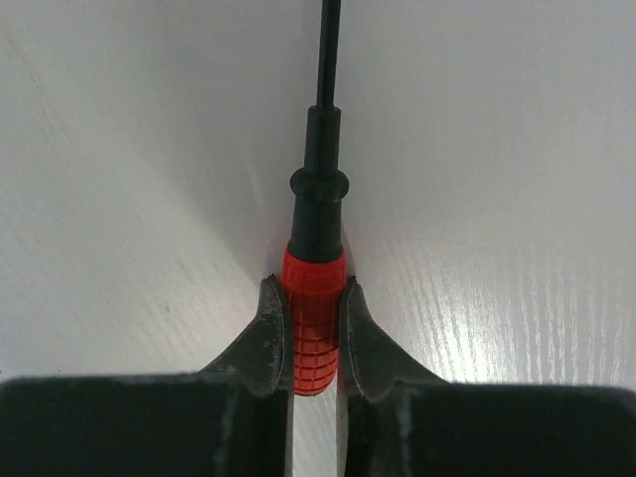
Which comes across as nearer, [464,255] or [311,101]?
[311,101]

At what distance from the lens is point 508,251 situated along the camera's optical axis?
0.14m

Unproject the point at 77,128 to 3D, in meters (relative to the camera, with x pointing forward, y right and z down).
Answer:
(0.125, -0.070, -0.032)

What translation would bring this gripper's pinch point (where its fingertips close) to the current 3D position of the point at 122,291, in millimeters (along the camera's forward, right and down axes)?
(5, -71, 2)

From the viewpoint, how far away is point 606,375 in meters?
0.17

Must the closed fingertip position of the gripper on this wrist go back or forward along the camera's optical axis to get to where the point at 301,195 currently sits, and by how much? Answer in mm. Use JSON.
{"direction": "back", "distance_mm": 31}

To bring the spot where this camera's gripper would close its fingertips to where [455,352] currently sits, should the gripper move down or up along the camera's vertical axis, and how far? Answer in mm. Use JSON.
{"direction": "down", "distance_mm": 27}

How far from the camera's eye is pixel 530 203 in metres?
0.13

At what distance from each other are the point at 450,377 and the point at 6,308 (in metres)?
0.17

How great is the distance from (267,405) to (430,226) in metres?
0.10

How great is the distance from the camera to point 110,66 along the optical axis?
11.6cm

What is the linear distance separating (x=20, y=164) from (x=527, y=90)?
15.0cm

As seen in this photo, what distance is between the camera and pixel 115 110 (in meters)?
0.12

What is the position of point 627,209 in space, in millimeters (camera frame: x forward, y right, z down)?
(134, 99, -9)

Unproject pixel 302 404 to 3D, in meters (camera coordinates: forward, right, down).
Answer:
(0.179, -0.006, 0.070)

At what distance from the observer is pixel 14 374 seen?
0.18 m

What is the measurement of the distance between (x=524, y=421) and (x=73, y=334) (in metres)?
0.17

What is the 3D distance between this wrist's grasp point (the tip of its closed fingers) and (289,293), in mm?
21

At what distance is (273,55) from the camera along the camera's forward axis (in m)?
0.11

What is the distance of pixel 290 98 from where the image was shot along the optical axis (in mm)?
120

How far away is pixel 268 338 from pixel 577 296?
0.392 feet

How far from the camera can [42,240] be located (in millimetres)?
144

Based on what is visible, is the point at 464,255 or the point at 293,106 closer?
the point at 293,106

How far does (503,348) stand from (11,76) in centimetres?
18.5
